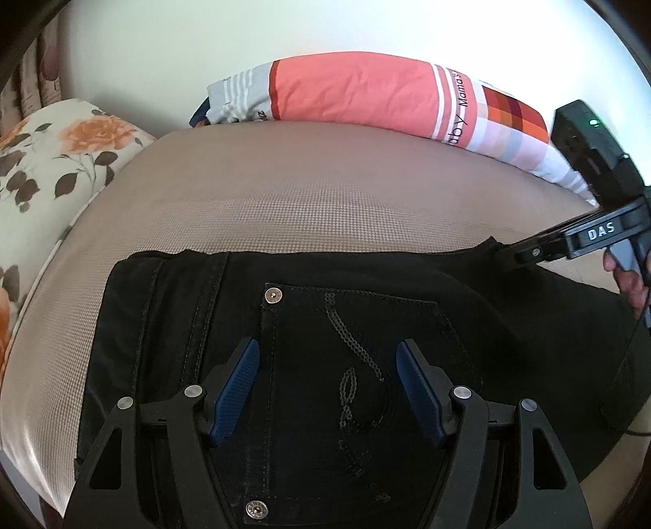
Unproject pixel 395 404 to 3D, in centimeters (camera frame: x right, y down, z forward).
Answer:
(3.3, 6.2, 10.5)

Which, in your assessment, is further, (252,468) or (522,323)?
(522,323)

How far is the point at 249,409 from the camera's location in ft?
0.317

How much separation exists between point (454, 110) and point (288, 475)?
0.499 meters

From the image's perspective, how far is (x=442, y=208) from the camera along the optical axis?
247 mm

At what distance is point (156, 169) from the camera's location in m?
0.281

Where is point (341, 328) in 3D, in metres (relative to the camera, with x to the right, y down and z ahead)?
(0.008, 0.027, 0.127)

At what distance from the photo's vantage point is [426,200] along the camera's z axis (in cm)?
25.3

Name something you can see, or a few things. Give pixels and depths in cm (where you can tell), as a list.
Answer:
- beige mattress [326,195]: 24.2 cm
- stitched back pocket [366,318]: 13.1 cm
- floral cushion [61,151]

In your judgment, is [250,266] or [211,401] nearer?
[211,401]

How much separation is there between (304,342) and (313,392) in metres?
0.026

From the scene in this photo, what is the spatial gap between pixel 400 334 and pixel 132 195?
34.1cm

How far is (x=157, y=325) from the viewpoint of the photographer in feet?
0.354

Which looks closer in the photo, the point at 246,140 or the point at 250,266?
the point at 250,266

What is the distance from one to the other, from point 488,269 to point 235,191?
250 mm

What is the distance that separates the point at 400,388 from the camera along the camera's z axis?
4.35 inches

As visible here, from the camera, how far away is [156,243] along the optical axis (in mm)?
191

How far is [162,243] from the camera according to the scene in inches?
7.52
